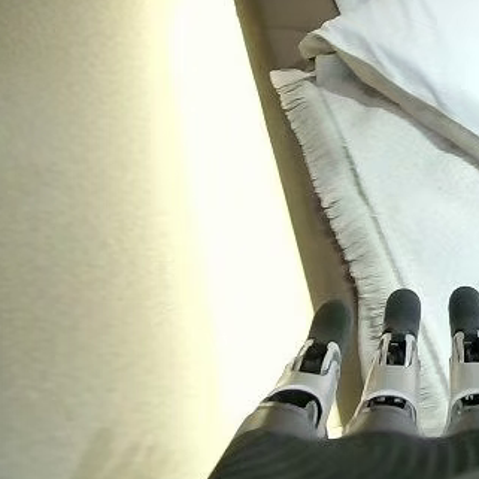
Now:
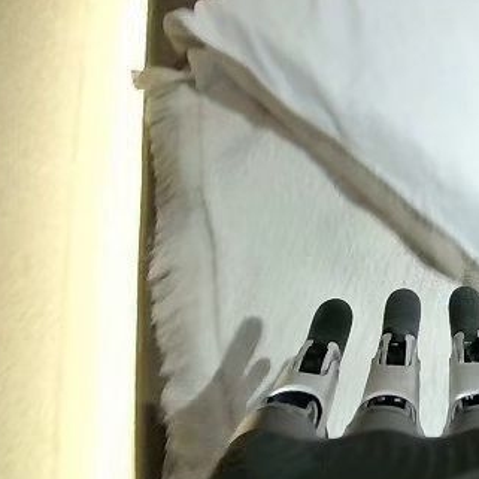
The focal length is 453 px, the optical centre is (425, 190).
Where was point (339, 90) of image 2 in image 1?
[437, 77]
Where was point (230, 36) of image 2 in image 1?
[355, 45]
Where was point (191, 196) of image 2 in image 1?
[339, 153]
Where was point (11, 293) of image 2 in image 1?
[180, 241]
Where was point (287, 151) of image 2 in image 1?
[396, 120]
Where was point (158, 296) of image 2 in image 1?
[333, 215]
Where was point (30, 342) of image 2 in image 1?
[201, 275]
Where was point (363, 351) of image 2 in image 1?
[474, 232]
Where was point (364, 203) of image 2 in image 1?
[453, 149]
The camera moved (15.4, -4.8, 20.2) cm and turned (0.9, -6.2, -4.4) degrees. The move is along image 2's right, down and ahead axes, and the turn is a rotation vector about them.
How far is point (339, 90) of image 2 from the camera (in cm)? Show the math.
Same point in image 1: (437, 77)
Lens distortion: small
Corrected for the turn = (437, 77) rotated by (-0.9, 6.2, 4.4) degrees = (495, 87)
Shift in x = 495 - 339 = 156 px
Pixels from centre = 495 - 425 = 70 px
Depth = (focal length * move right - pixels from centre * move ahead) / shift = (453 * 15.4 - 70 * 20.2) / 156 = (6976.2 - 1414) / 156 = 5562.2 / 156 = 35.7 cm
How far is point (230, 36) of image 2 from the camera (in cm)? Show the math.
Same point in image 1: (355, 45)
Lens distortion: small
Corrected for the turn = (355, 45) rotated by (-0.9, 6.2, 4.4) degrees = (416, 51)
Shift in x = 416 - 230 = 186 px
Pixels from centre = 416 - 425 = -9 px
Depth = (focal length * move right - pixels from centre * move ahead) / shift = (453 * 15.4 - (-9) * 20.2) / 186 = (6976.2 - (-181.8)) / 186 = 7158 / 186 = 38.5 cm
